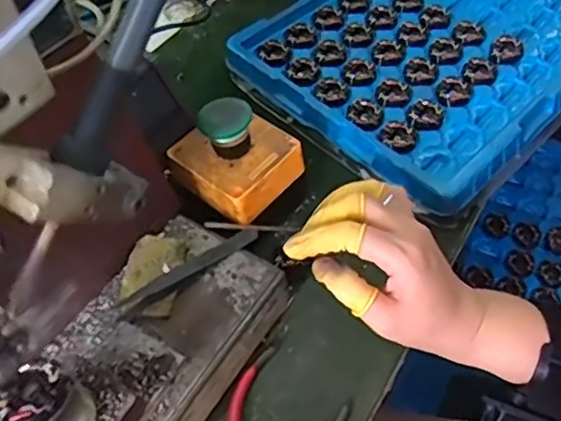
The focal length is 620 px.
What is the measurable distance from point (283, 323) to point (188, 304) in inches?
2.99

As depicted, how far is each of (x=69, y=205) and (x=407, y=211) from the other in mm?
235

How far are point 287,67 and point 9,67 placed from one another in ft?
1.14

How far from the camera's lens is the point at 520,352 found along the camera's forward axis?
40.9 cm

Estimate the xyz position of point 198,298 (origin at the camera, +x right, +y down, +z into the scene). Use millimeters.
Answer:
(-50, 55, 423)

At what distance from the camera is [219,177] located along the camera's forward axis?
1.512ft

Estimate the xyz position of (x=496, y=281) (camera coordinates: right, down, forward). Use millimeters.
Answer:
(249, 81, 707)

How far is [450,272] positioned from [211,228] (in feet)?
0.56

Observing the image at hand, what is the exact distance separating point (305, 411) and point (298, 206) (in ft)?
0.53

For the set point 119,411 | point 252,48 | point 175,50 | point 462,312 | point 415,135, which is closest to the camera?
point 119,411

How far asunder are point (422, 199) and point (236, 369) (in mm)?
183

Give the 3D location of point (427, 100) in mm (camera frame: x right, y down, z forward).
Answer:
(130, -97, 531)

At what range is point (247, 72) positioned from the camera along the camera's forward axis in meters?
0.57

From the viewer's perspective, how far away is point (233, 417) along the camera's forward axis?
16.59 inches

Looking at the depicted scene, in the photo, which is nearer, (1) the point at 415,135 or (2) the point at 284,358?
(2) the point at 284,358

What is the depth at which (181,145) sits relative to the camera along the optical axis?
1.584 feet

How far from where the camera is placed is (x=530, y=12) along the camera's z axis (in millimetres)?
592

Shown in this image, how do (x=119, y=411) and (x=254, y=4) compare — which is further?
(x=254, y=4)

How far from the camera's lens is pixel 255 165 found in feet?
1.52

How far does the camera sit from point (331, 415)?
0.42 metres

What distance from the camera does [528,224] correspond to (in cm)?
73.6

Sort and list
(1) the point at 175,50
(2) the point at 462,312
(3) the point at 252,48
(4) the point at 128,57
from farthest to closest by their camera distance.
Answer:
(1) the point at 175,50 → (3) the point at 252,48 → (2) the point at 462,312 → (4) the point at 128,57

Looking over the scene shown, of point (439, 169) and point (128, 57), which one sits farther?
point (439, 169)
